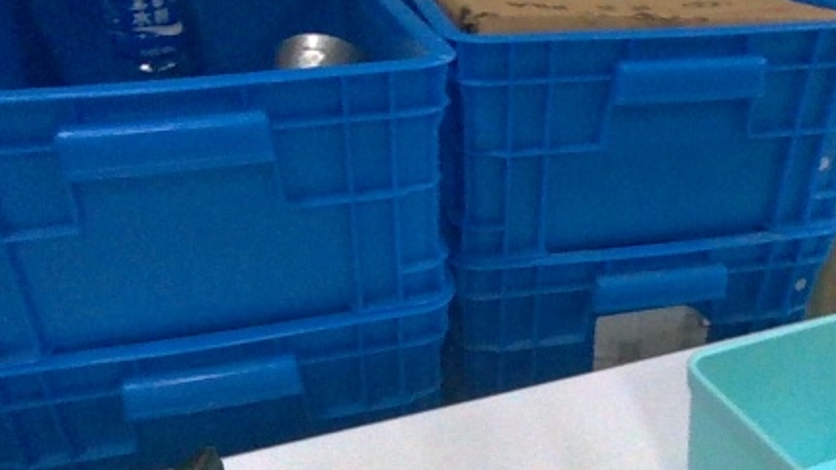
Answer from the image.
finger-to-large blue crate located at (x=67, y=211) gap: 15.6 inches
